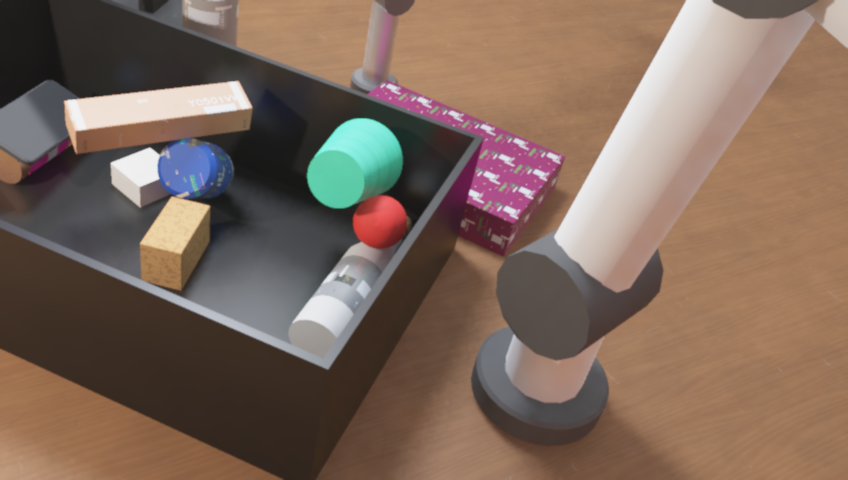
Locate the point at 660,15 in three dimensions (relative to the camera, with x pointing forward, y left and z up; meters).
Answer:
(1.781, -0.485, 0.460)

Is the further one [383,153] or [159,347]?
[383,153]

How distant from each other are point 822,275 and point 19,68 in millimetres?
1099

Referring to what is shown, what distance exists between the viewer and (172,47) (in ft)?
3.52

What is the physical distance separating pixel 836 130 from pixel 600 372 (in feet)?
2.86

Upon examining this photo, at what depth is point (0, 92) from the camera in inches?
42.94

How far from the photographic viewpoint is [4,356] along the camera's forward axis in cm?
85.2

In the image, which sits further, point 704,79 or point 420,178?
point 420,178

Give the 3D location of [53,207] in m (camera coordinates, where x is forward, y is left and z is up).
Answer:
(1.022, 0.436, 0.038)

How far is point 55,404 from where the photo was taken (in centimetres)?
82.1

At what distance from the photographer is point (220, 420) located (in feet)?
2.58

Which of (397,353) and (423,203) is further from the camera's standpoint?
(423,203)

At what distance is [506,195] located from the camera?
110.9 centimetres

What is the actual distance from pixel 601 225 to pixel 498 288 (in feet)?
0.45

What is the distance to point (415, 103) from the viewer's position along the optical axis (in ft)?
4.07

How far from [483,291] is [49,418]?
49.4 centimetres

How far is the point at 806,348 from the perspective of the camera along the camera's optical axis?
3.518ft
